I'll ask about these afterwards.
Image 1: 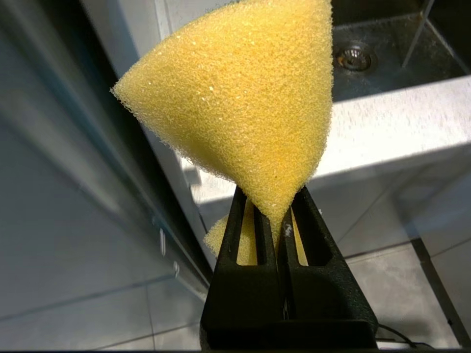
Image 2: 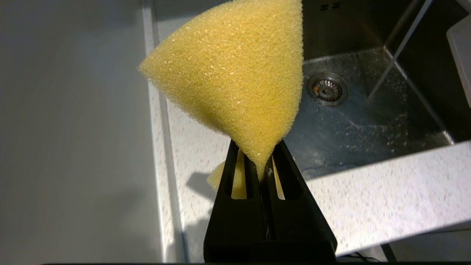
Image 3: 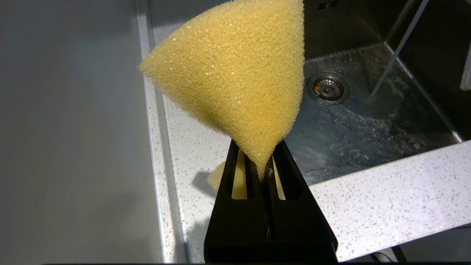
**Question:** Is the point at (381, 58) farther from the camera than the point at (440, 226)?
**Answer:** Yep

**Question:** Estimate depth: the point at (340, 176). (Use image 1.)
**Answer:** The point at (340, 176) sits about 386 mm away.

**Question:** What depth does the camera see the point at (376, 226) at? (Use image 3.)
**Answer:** That's 301 mm.

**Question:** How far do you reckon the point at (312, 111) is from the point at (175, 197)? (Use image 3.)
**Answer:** Looks like 336 mm.

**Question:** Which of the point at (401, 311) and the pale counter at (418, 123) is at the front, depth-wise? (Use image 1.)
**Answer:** That would be the pale counter at (418, 123).

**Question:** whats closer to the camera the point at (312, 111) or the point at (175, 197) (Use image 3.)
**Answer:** Should be the point at (175, 197).

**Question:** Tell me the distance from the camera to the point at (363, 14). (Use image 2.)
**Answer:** I'd say 501 mm.

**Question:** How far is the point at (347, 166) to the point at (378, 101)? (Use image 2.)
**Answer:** About 178 mm, straight-line.

